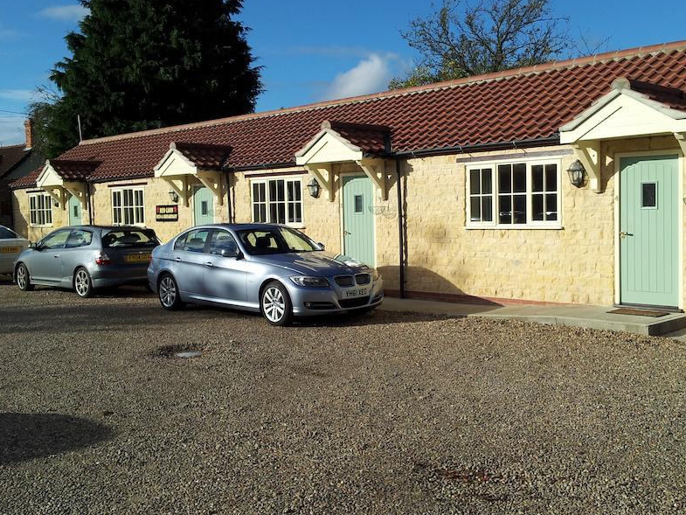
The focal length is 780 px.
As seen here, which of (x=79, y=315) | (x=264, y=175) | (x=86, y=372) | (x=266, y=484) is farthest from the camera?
(x=264, y=175)

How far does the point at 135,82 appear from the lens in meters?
35.9

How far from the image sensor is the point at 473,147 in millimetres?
13134

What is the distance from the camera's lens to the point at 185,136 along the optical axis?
902 inches

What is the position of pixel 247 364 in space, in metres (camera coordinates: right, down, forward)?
(-1.04, 1.17, 8.56)

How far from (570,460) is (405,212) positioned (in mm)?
9523

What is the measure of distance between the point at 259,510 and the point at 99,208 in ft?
65.3

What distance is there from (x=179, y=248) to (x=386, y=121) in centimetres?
532

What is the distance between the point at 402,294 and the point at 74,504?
10364mm

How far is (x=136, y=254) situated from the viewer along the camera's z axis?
608 inches

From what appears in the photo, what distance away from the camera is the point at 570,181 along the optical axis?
1201cm

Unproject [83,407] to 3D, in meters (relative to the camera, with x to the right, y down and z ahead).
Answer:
(-2.25, 1.29, 6.81)

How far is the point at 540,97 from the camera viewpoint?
1368cm

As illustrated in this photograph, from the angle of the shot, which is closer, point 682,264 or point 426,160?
point 682,264

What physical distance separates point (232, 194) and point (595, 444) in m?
13.9

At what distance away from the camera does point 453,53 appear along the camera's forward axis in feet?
131

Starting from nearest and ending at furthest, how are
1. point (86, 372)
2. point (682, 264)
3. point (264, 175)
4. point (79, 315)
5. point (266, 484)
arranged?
point (266, 484), point (86, 372), point (682, 264), point (79, 315), point (264, 175)

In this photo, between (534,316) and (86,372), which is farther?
(534,316)

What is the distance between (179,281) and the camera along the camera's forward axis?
12850 millimetres

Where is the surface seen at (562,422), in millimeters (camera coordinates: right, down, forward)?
(1714, 1290, 6079)

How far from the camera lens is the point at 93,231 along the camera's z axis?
15577 millimetres

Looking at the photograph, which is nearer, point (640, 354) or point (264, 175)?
point (640, 354)

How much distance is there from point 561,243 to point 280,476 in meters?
8.33
